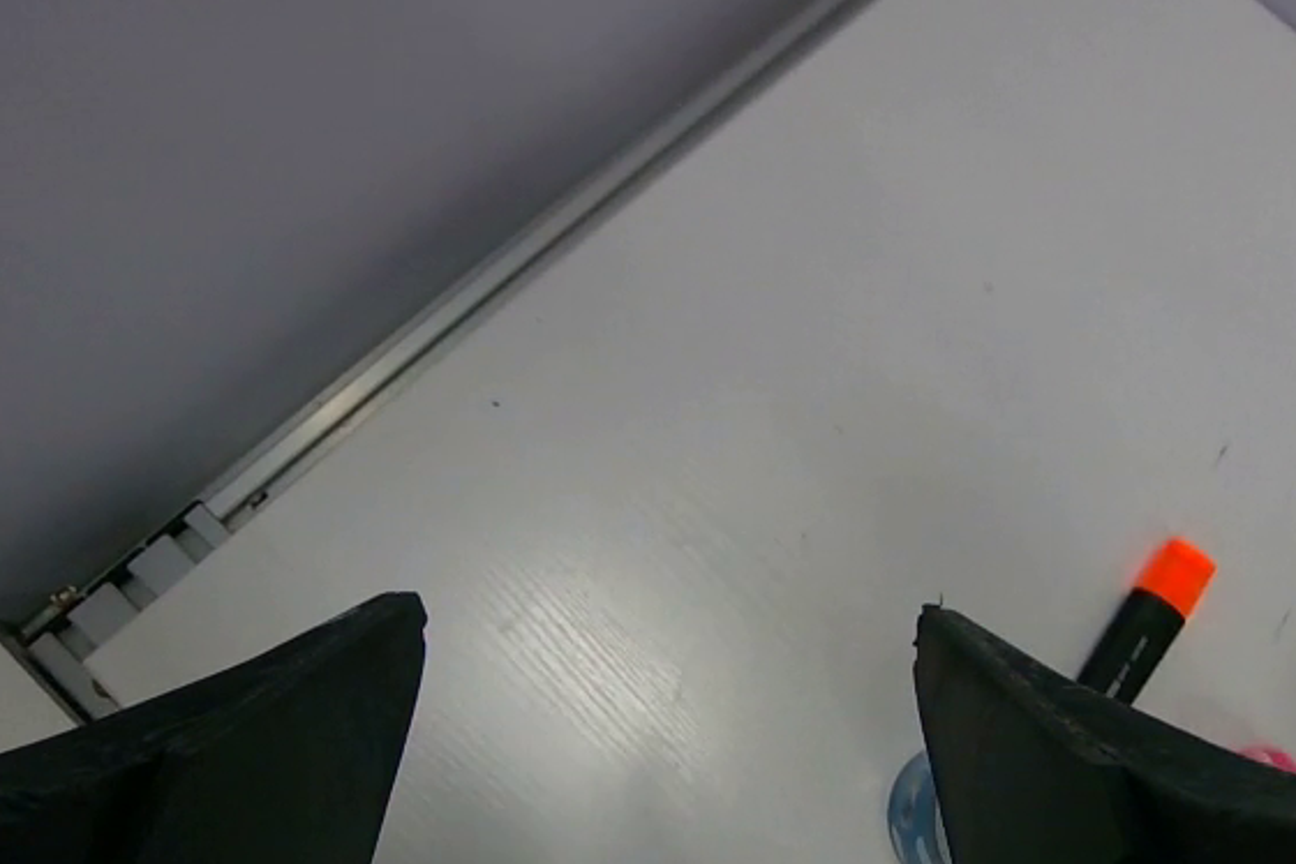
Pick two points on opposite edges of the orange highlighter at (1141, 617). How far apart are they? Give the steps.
Physical size ≈ 2.7 cm
Endpoints: (1122, 605), (1175, 639)
Size in the image = √((1175 − 1122)² + (639 − 605)²) = 63 px
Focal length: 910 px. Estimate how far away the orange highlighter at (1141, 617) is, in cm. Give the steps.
Depth = focal length × physical size ÷ size in the image = 910 × 2.7 ÷ 63 = 39.0 cm
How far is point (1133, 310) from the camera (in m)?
0.46
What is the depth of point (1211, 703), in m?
0.41
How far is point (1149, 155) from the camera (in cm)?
49.4
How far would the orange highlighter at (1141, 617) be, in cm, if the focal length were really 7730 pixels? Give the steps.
Depth = focal length × physical size ÷ size in the image = 7730 × 2.7 ÷ 63 = 331.3 cm
